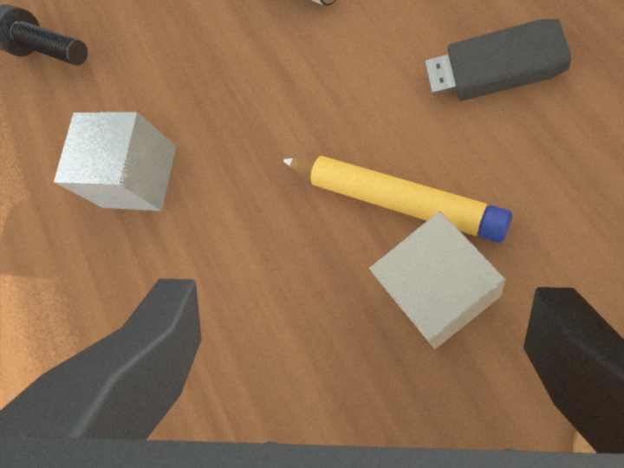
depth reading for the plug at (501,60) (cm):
19.0
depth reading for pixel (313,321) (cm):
19.2
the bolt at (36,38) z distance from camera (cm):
25.1
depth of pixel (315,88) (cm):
22.0
